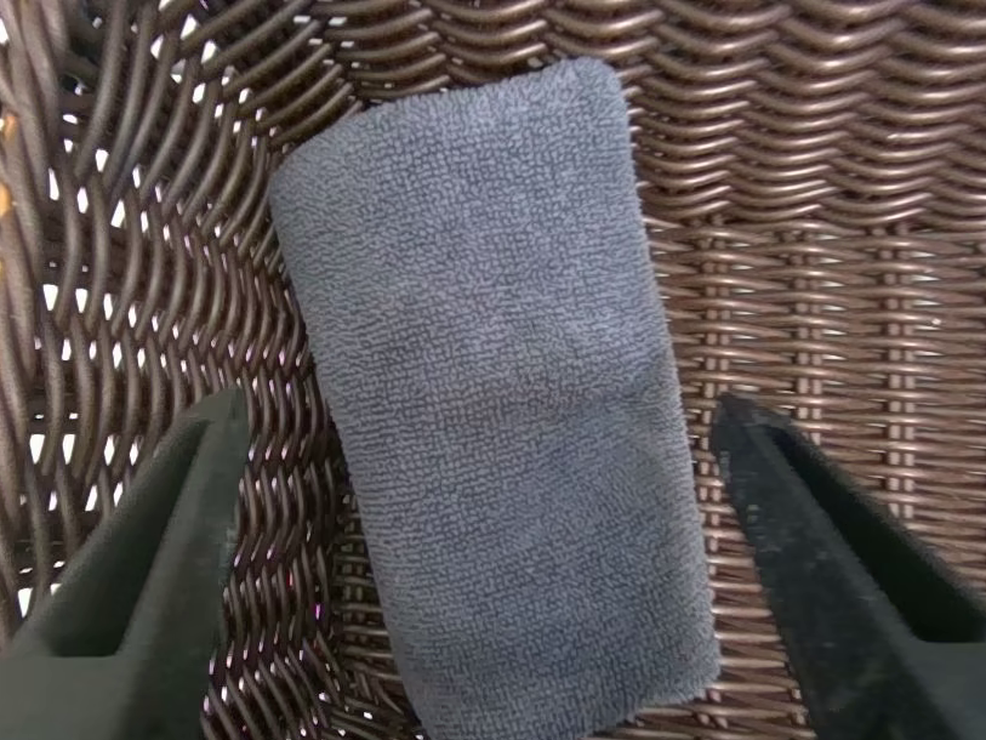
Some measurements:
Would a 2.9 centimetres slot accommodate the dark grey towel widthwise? no
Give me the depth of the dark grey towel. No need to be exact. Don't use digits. thirteen centimetres
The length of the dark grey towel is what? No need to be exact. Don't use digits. twelve centimetres
